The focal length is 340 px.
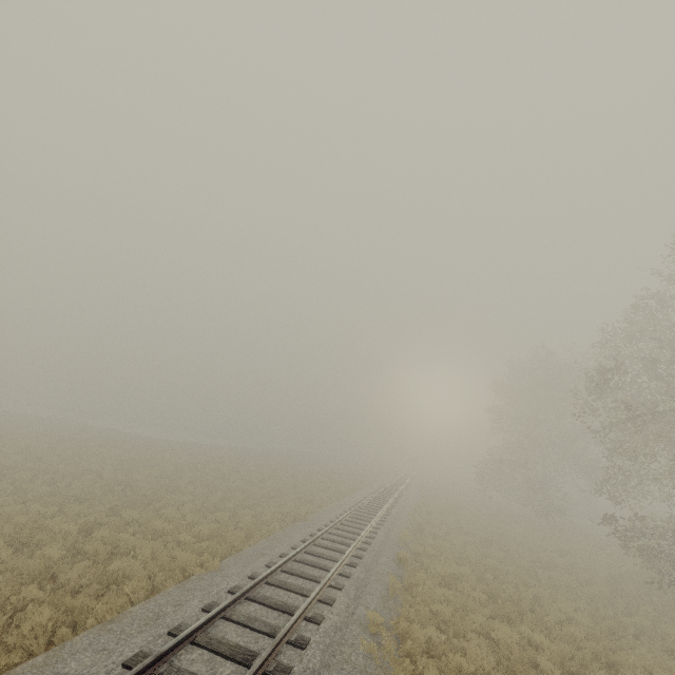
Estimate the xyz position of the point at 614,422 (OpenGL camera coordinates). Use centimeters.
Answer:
(1339, -411, -1633)

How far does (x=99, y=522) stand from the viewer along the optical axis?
12766 millimetres

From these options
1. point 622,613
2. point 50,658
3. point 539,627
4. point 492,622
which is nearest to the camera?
point 50,658

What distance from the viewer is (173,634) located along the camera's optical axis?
655cm

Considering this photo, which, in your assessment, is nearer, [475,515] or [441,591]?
[441,591]

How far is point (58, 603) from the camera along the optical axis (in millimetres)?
7676

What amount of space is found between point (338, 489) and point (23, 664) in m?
26.3

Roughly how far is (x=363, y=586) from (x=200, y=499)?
445 inches

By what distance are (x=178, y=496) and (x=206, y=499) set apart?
1.47 m

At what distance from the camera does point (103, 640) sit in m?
6.32

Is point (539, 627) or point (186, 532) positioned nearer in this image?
point (539, 627)

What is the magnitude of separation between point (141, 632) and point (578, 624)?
44.8 ft

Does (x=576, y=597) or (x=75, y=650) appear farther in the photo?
(x=576, y=597)

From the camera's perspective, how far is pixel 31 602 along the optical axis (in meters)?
7.77

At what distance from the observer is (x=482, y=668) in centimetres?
816

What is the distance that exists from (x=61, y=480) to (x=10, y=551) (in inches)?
386

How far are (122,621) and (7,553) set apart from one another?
15.1ft

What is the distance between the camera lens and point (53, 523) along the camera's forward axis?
11.5 metres

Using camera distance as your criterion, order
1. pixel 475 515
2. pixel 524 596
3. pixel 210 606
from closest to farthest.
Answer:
pixel 210 606, pixel 524 596, pixel 475 515

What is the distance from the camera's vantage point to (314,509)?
822 inches
